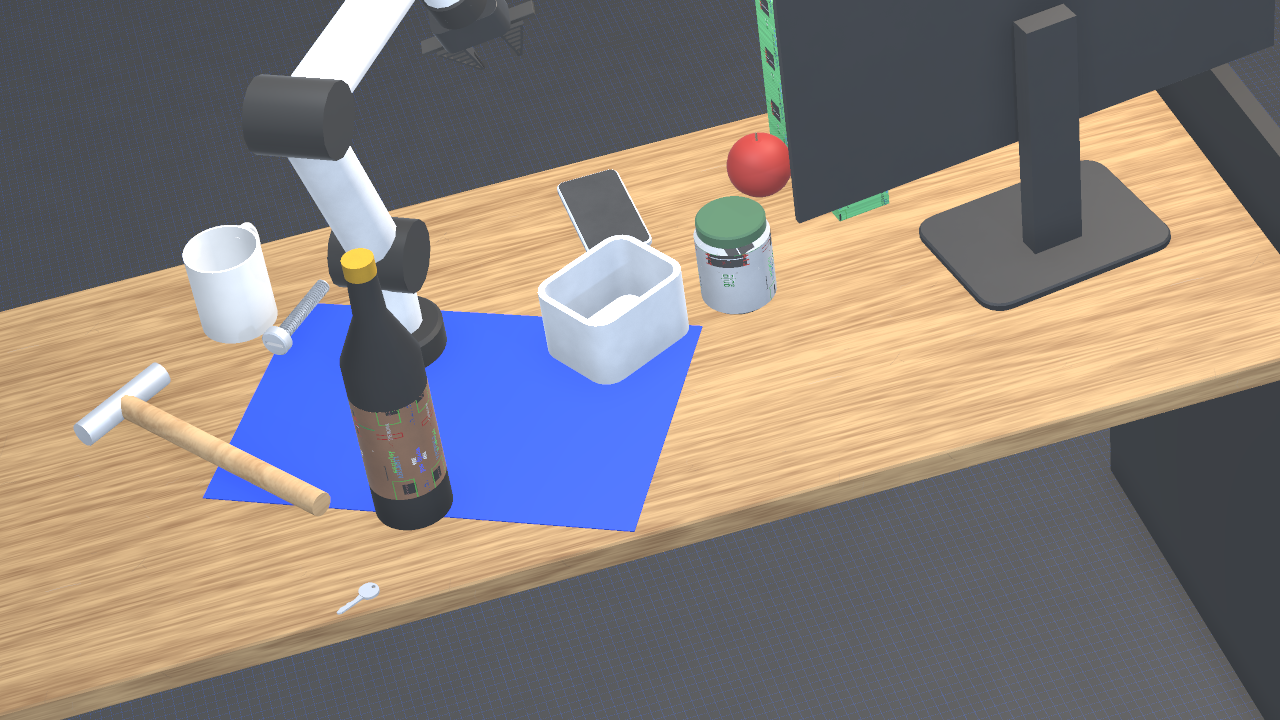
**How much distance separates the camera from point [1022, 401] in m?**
2.8

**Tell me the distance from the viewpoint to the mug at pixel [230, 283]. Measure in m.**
2.9

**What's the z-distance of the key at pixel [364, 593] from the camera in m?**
2.7

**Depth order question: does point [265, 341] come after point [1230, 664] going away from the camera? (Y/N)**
N

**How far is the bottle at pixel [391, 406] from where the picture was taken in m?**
2.6

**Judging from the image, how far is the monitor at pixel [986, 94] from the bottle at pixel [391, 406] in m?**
0.7

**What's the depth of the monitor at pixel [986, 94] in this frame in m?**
2.8

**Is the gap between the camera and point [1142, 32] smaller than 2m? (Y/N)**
N

